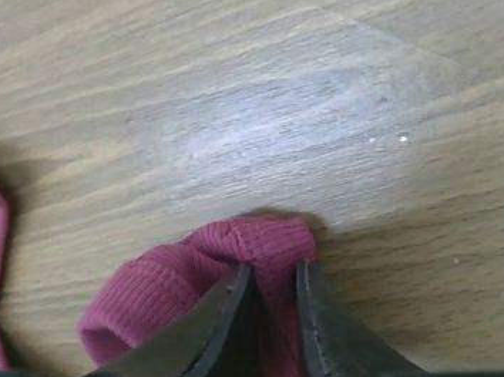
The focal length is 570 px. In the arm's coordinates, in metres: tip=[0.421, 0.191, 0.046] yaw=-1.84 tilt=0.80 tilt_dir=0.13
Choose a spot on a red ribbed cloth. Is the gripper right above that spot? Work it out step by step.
Red ribbed cloth: pixel (155, 286)
Where the gripper would land: (273, 277)
Error right in the image ≈ -0.024 m
Error up in the image ≈ 0.000 m
Image right, in the arm's axes = (cos(yaw), sin(yaw)) = (cos(-1.84), sin(-1.84)) = (-0.266, -0.964)
Image up, in the arm's axes = (-sin(yaw), cos(yaw)) = (0.964, -0.266)
Move = error right · image right + error up · image up = -0.024 · (-0.266, -0.964) + 0.000 · (0.964, -0.266) = (0.006, 0.023) m
Target = tip + move = (0.421, 0.191) + (0.006, 0.023) = (0.427, 0.214) m
Length of the move = √(0.006² + 0.023²) = 0.024 m
Lined up (within 0.02 m)? 0.024 ≥ 0.02, so no
